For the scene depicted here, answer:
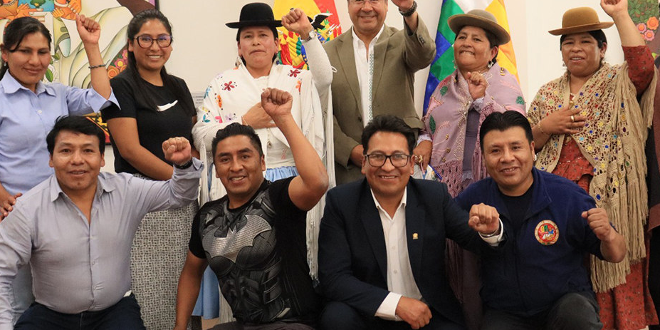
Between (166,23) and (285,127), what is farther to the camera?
(166,23)

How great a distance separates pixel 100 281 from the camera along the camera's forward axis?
7.91 ft

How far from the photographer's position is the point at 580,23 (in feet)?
8.43

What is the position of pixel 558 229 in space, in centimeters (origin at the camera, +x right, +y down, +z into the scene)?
(79, 22, 233)

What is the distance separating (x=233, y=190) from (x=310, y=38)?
2.43 ft

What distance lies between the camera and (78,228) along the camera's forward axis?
239 centimetres

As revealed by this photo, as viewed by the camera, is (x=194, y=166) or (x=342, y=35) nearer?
(x=194, y=166)

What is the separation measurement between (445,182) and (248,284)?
0.96m

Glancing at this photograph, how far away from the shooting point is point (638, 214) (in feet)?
8.13

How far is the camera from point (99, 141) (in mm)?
2403

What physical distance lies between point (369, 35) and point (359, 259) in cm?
111

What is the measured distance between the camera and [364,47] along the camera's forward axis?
3054 millimetres

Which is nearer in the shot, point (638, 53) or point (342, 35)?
point (638, 53)

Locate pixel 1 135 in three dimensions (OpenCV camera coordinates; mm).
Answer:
(-1202, -109, 2604)

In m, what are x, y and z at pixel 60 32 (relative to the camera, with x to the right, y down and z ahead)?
(-1.74, -0.86, 4.58)

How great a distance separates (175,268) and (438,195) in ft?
3.60

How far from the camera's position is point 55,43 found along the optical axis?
15.0 ft

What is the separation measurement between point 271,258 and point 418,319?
0.54 m

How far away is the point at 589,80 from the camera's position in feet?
8.56

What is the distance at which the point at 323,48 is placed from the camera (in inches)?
113

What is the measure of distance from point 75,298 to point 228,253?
0.55 metres
